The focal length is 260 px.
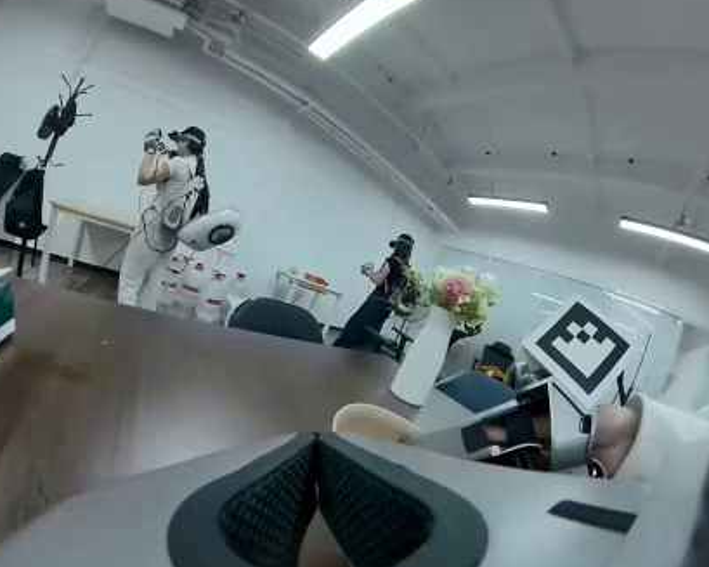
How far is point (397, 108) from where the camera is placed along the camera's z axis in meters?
3.542

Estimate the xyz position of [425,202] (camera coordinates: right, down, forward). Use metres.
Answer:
(1.211, -1.372, 4.385)

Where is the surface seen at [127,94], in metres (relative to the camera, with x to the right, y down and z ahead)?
(-2.249, -2.073, 1.810)

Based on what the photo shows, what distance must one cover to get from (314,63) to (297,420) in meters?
3.755

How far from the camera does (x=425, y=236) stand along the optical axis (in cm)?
526.8

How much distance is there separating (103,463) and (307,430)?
0.811 feet

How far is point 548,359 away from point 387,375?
1.998 feet

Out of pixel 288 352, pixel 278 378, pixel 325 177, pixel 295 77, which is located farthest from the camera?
pixel 325 177

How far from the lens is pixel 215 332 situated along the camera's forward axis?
19.34 inches

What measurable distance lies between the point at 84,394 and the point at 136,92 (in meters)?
3.375

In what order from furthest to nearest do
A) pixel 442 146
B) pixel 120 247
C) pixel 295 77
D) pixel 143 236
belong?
pixel 442 146, pixel 295 77, pixel 120 247, pixel 143 236

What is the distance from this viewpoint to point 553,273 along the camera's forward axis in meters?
3.856

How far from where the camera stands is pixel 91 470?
0.110 metres

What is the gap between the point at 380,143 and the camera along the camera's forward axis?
3.876 meters

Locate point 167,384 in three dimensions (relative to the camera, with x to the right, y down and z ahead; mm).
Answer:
(-235, 127, 265)

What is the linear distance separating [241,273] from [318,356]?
2725mm

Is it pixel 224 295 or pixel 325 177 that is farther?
pixel 325 177

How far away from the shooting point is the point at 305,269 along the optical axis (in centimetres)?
362.2

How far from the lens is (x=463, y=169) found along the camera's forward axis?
431.4 cm

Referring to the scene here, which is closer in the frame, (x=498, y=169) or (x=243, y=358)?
(x=243, y=358)

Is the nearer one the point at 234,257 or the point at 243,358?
the point at 243,358

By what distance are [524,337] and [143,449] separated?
470.0 centimetres

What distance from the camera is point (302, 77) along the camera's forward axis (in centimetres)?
285.9
